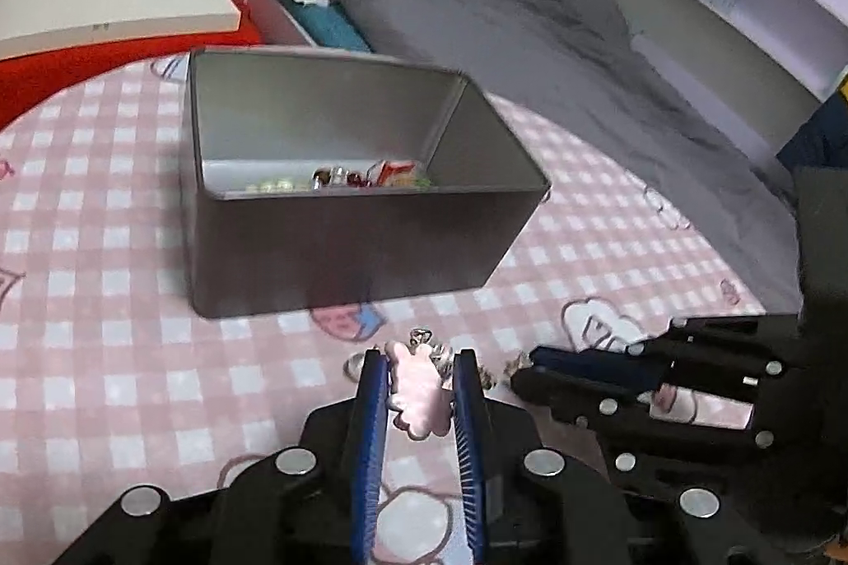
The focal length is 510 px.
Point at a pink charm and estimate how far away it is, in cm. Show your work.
Position in the image: (423, 405)
Edge pixels: (416, 346), (424, 438)
Span in the image = √((424 - 416)² + (438 - 346)²) = 92 px
Actual span ≈ 2.3 cm
Depth = focal length × actual span / span in the image = 510 × 2.3 / 92 = 12.8 cm
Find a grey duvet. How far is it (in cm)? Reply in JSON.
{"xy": [542, 41], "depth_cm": 116.2}
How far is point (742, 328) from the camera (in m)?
0.194
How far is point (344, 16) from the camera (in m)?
1.067
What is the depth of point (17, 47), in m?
0.737
